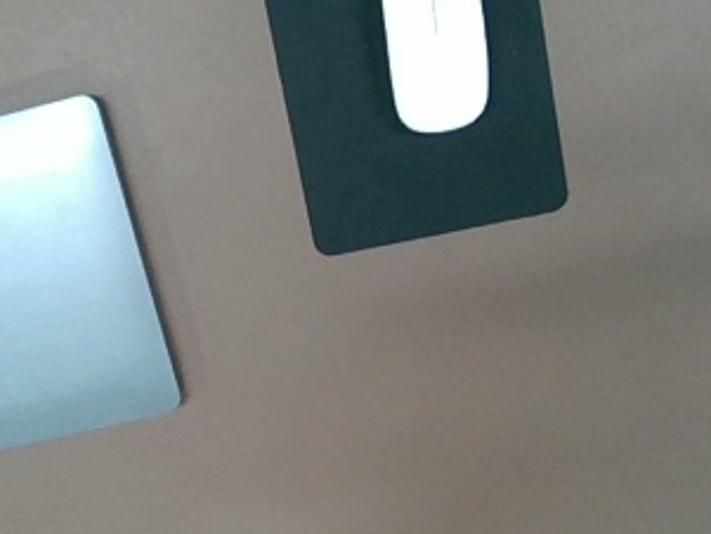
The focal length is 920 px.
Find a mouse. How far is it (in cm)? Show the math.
Position in the image: (433, 34)
Edges: (385, 41), (486, 29)
Span in pixels = √((486 - 385)² + (41 - 29)²) = 102 px
Physical span ≈ 6.0 cm
Depth = focal length × physical span / span in pixels = 920 × 6.0 / 102 = 54.1 cm
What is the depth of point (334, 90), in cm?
57.4
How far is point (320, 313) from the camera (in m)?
0.61
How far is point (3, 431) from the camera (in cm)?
62.0
